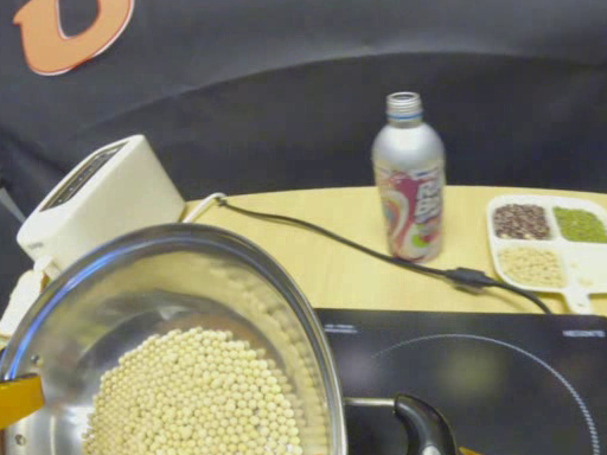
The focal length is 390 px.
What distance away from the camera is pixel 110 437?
20.5 centimetres

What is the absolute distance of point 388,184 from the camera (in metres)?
0.35

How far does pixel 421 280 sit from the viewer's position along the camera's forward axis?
15.12 inches

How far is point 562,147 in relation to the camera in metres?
0.48

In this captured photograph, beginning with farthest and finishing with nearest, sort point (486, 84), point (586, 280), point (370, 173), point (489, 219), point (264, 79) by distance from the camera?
1. point (370, 173)
2. point (264, 79)
3. point (486, 84)
4. point (489, 219)
5. point (586, 280)

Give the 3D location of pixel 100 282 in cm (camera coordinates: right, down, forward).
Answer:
(-14.4, 3.3, 23.8)

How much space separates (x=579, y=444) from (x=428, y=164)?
0.28 metres

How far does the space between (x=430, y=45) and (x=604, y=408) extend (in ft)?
1.68

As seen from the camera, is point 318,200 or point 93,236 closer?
point 93,236

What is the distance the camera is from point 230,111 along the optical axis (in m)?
0.59

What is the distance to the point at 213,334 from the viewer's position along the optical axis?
23.3cm

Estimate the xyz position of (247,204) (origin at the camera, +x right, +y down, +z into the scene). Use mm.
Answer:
(-88, -43, 596)

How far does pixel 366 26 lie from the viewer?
45.6 centimetres

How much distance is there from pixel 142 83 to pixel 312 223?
0.41 metres

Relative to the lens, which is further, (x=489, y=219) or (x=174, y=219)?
(x=174, y=219)

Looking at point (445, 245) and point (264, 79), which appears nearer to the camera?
point (445, 245)

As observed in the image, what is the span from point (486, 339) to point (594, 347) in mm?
89

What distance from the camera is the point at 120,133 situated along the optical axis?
0.65 m

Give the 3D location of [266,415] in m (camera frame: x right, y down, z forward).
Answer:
(-0.025, 0.114, 0.187)

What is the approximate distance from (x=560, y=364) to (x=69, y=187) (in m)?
0.60

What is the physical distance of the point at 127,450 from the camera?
0.20 metres

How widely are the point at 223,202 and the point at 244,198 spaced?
3.5 cm

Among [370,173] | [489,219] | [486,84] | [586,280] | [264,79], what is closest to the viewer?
[586,280]
